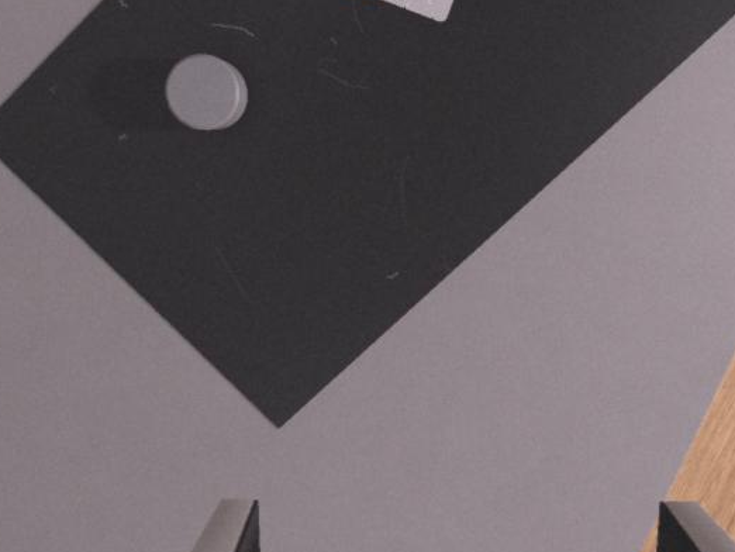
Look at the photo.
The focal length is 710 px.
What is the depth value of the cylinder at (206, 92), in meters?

I'd say 0.310 meters.

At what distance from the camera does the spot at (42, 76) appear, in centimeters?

Approximately 33.1 centimeters.

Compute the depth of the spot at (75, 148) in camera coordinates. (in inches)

It's 13.3 inches away.

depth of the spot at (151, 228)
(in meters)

I'd say 0.345 meters.

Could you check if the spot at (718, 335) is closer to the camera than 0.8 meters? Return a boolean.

true

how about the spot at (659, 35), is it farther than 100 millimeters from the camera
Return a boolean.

true

